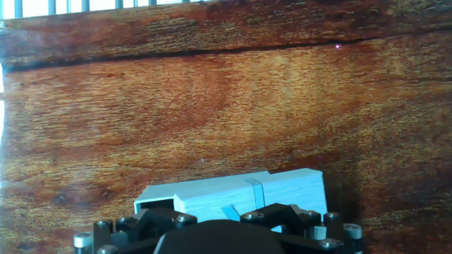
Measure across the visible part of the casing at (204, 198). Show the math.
Real span ≈ 19.1 cm
Opposite edges: (133, 204), (324, 190)
Apparent span = √((324 - 133)² + (204 - 190)²) = 192 px
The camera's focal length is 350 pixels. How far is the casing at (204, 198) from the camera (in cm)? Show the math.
Depth = focal length × real span / apparent span = 350 × 19.1 / 192 = 34.8 cm
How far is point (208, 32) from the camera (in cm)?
42.4
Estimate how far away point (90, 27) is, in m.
0.421
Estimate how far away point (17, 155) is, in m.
0.418
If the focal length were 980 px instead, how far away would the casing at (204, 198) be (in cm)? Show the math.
Depth = focal length × real span / apparent span = 980 × 19.1 / 192 = 97.5 cm
